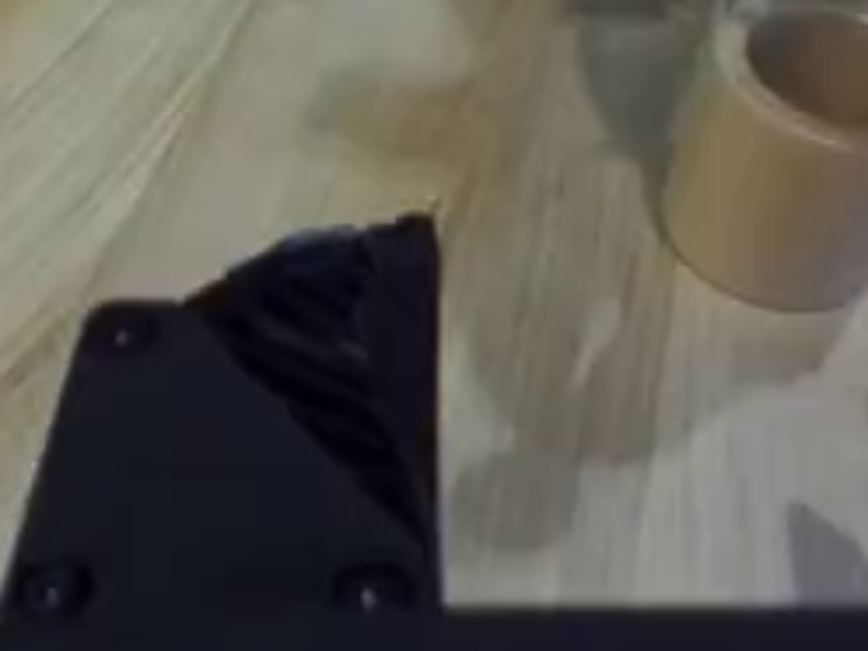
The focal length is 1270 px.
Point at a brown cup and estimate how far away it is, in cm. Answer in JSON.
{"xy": [806, 148], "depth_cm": 28.6}
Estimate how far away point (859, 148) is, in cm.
28.3
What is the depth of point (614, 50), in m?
0.388
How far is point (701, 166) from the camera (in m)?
0.312
